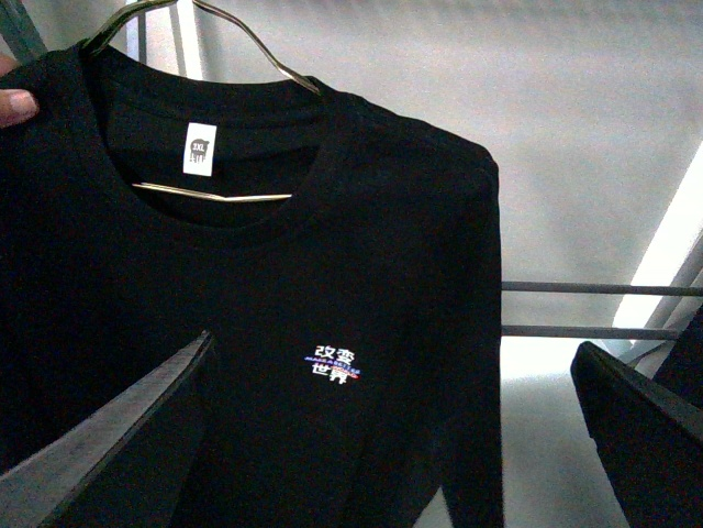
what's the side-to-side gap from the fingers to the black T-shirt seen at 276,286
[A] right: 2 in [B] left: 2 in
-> [B]
